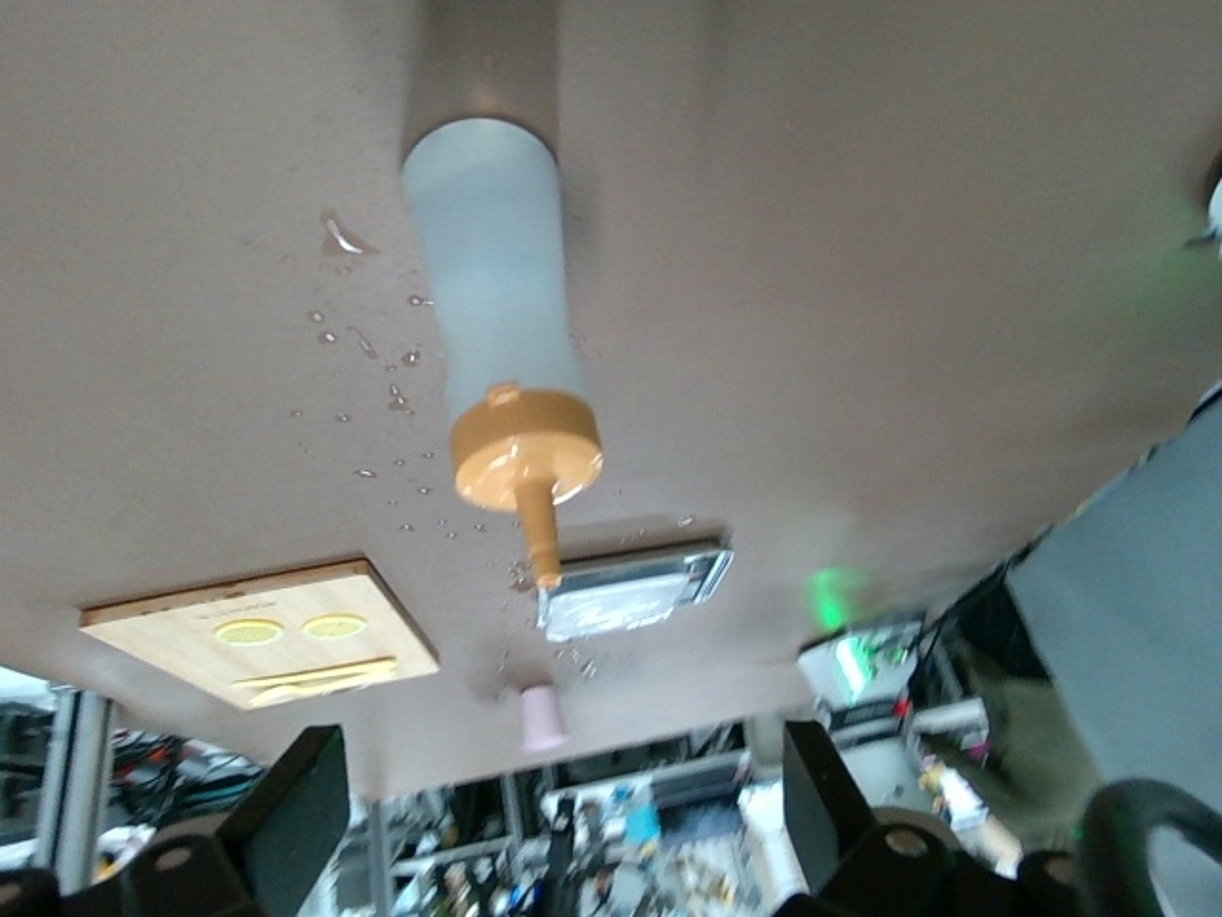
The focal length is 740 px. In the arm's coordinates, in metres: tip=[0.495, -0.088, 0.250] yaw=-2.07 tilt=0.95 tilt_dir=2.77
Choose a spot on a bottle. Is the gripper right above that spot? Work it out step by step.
Bottle: at (501, 325)
Spot straight below the gripper: (465, 53)
Gap right in the picture ≈ -0.002 m
Gap up in the picture ≈ -0.036 m
Picture right, in the arm's axes = (cos(yaw), sin(yaw)) = (cos(-2.07), sin(-2.07)) = (-0.479, -0.878)
Picture up, in the arm's axes = (-sin(yaw), cos(yaw)) = (0.878, -0.479)
Move = gap right × picture right + gap up × picture up = -0.002 × (-0.479, -0.878) + (-0.036) × (0.878, -0.479) = (-0.031, 0.019) m
Goal = tip + move = (0.495, -0.088) + (-0.031, 0.019) = (0.464, -0.069) m
Length of the move = √((-0.031)² + 0.019²) = 0.036 m
Lined up (within 0.02 m)? 0.036 ≥ 0.02, so no
